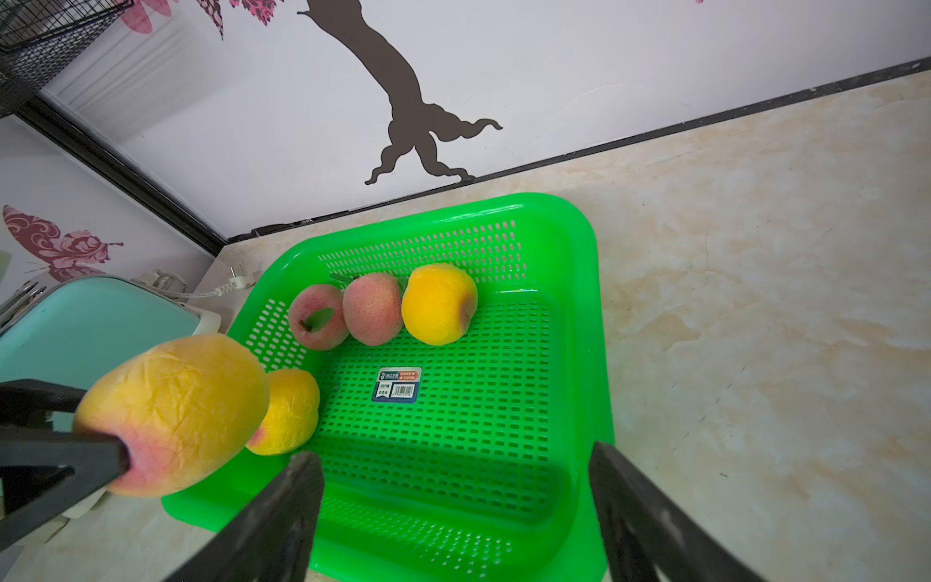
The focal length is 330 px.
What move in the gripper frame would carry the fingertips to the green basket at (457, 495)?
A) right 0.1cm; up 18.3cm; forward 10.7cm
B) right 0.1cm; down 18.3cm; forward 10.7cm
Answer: B)
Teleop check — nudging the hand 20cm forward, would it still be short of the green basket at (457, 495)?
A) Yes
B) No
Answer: B)
